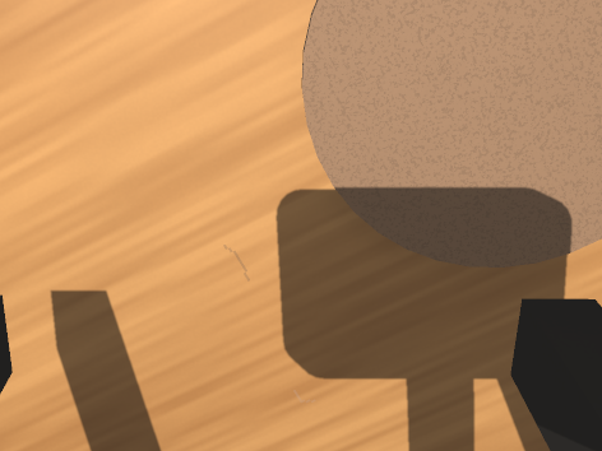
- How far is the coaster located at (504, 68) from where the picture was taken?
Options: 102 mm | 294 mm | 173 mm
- 173 mm
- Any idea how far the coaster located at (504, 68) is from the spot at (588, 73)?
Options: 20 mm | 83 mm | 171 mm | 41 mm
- 20 mm
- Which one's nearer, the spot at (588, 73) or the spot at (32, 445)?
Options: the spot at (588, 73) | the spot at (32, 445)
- the spot at (588, 73)
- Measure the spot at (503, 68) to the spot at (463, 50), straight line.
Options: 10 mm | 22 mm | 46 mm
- 10 mm
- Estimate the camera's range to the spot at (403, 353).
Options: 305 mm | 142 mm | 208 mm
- 208 mm
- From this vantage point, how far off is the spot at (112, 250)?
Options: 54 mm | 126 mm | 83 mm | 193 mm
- 193 mm
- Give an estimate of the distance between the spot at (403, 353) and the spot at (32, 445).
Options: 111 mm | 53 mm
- 111 mm
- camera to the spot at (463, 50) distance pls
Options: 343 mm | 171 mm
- 171 mm
